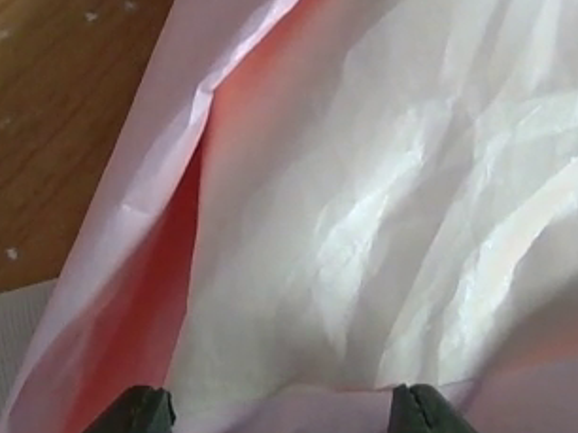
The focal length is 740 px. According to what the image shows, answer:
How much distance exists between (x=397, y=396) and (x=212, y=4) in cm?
6.0

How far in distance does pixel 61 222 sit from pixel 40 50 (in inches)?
1.21

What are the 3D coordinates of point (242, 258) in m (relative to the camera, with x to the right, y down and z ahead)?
(-0.006, 0.005, 0.095)

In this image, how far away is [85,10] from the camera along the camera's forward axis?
132 millimetres

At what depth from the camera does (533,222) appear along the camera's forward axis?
10.2 centimetres

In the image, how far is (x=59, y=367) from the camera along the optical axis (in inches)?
4.06

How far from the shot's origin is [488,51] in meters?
0.101

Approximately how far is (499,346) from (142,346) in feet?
0.160

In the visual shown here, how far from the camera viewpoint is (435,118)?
0.328ft

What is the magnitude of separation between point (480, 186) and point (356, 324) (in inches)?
0.99

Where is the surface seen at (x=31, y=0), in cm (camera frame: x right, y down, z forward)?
(-4.6, -3.8, 12.7)

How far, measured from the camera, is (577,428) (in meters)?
0.096

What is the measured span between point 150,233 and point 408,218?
0.036 metres

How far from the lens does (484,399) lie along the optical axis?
0.331ft

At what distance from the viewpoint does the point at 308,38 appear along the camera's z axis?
0.335 feet

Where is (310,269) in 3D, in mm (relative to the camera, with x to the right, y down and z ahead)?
(3, 7, 95)

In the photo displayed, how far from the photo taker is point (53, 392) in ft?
0.338
